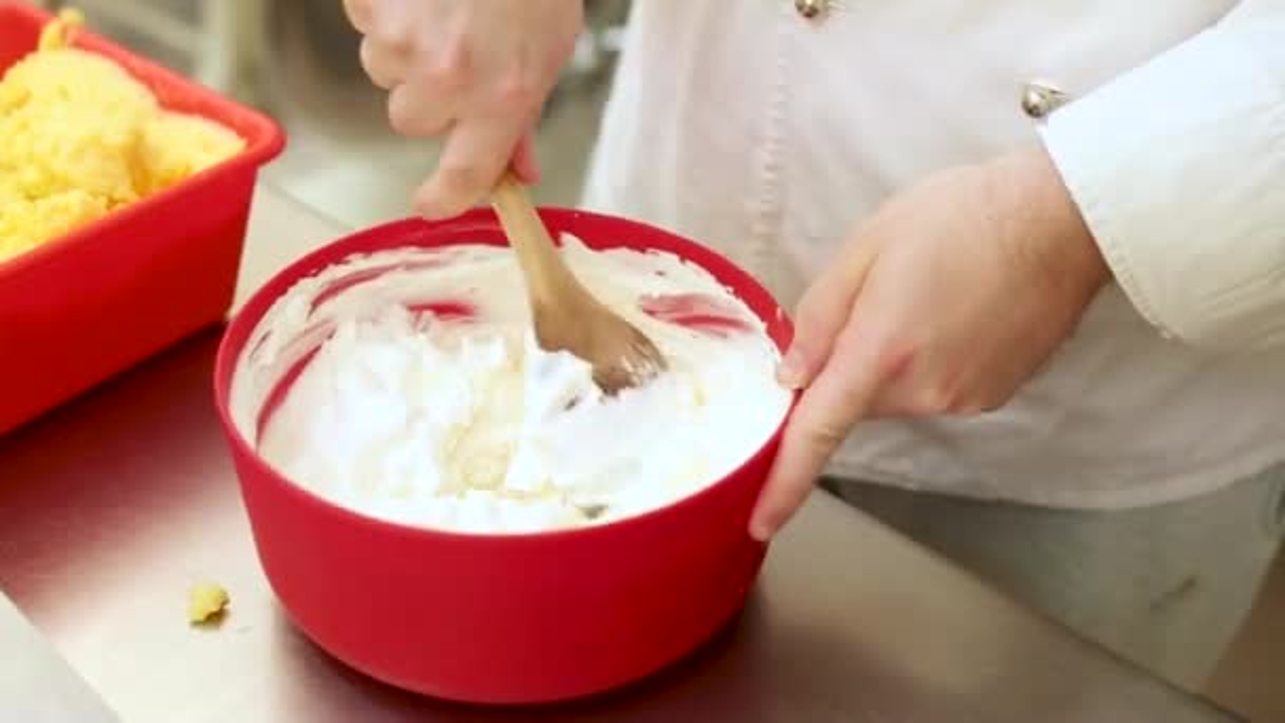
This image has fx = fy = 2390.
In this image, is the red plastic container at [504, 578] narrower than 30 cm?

yes

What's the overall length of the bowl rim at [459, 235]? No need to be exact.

Lengthwise, the bowl rim at [459, 235] comes in at around 25 cm.

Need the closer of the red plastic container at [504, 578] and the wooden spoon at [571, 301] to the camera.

Comparing the red plastic container at [504, 578] with the wooden spoon at [571, 301], the nearer to the camera is the red plastic container.

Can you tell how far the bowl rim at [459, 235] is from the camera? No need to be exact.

The bowl rim at [459, 235] has a depth from the camera of 107 cm.

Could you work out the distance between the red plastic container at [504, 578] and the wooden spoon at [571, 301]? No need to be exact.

The straight-line distance between the red plastic container at [504, 578] and the wooden spoon at [571, 301] is 17 cm.

